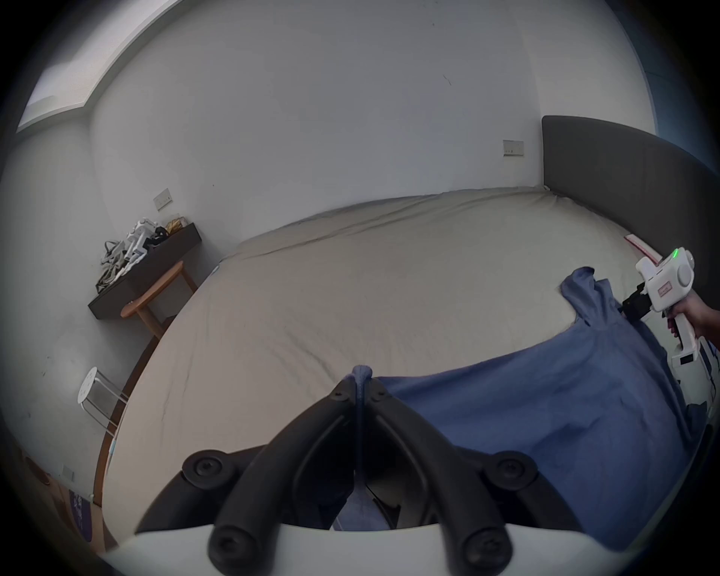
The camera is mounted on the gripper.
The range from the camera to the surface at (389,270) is 54.6 cm.
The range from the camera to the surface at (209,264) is 123.1 cm.
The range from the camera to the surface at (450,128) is 84.6 cm.
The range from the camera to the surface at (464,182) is 102.5 cm.
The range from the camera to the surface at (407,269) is 53.1 cm.
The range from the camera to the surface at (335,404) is 8.3 cm.
